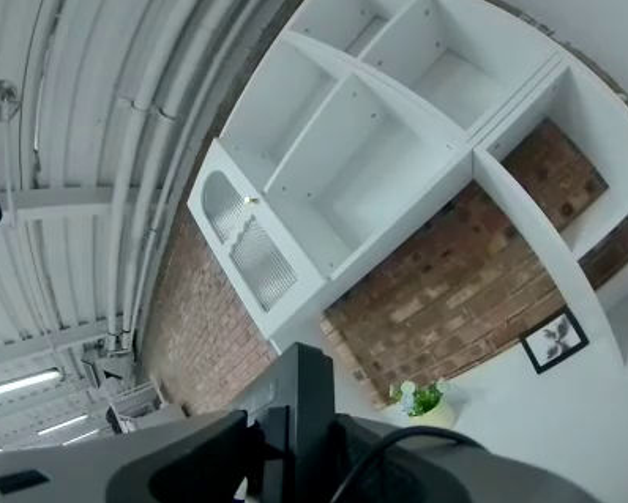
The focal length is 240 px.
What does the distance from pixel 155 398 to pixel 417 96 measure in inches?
141.96

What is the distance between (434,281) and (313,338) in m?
0.459

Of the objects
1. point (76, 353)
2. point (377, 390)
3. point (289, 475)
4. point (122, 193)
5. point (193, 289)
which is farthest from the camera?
point (76, 353)

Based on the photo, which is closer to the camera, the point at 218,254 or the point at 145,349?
the point at 218,254

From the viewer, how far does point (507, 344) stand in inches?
21.66

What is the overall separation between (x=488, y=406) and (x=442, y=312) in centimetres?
30.6

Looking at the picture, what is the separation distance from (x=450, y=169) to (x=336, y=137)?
0.352 meters

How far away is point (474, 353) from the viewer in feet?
1.996

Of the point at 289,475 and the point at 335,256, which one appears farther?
the point at 335,256

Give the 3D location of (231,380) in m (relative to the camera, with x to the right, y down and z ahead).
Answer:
(-0.566, 0.871, 1.412)

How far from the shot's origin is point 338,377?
29.76 inches

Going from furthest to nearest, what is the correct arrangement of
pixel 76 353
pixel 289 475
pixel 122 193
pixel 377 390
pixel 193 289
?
pixel 76 353 > pixel 193 289 > pixel 122 193 > pixel 377 390 > pixel 289 475

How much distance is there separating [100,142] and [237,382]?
1.852 metres

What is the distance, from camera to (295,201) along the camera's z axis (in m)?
0.817

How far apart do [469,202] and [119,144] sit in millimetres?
1959

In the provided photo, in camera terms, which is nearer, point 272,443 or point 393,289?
point 272,443

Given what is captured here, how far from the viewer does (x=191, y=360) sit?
5.657ft

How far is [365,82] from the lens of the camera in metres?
0.552

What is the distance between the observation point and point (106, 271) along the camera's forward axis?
1.897 meters

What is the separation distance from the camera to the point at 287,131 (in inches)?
35.98

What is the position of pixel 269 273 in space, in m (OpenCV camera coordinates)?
(-0.139, 0.067, 0.733)

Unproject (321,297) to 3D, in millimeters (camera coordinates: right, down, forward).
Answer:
(22, 133, 692)

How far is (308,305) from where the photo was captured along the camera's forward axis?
67.4 cm
